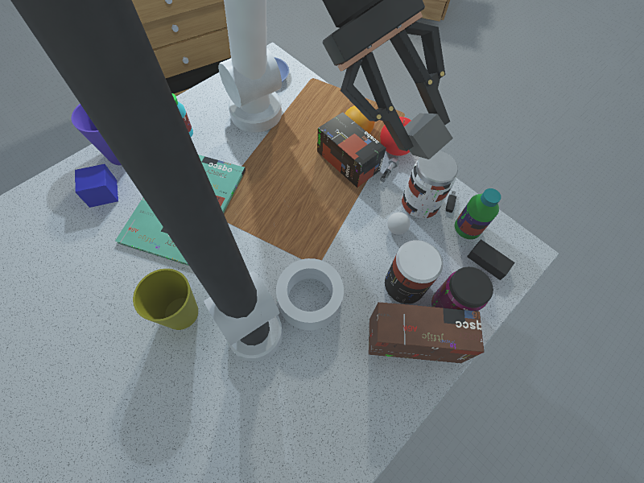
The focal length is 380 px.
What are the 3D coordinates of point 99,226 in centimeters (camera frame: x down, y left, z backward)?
(-2.8, 42.5, -72.3)

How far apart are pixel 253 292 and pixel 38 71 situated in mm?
2358

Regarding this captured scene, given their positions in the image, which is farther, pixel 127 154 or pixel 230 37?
pixel 230 37

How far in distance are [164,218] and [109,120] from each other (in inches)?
3.80

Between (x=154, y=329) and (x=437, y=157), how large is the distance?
57.1 centimetres

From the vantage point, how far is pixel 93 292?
0.663 metres

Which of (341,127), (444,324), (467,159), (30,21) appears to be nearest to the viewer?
(30,21)

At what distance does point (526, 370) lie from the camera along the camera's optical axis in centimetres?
140.1

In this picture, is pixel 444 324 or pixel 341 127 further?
pixel 341 127

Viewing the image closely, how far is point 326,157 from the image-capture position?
31.72 inches

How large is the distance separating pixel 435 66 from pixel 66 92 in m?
2.236

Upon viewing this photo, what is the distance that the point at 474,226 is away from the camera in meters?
0.695

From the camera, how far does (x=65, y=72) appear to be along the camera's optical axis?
20.3 centimetres

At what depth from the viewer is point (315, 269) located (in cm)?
64.6

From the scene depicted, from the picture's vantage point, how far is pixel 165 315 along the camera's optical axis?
64.4 centimetres

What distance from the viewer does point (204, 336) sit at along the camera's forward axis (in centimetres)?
63.4

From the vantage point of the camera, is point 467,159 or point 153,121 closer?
point 153,121

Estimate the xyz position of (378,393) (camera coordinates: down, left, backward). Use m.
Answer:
(0.241, -0.090, -0.602)

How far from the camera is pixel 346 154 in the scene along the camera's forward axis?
2.417 ft

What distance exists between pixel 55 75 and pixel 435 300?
92.69 inches

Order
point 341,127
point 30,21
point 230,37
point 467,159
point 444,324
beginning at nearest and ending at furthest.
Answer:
point 30,21
point 444,324
point 230,37
point 341,127
point 467,159

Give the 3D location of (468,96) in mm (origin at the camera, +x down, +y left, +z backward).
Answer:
(-791, -800, -2060)

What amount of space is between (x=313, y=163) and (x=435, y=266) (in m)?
0.358
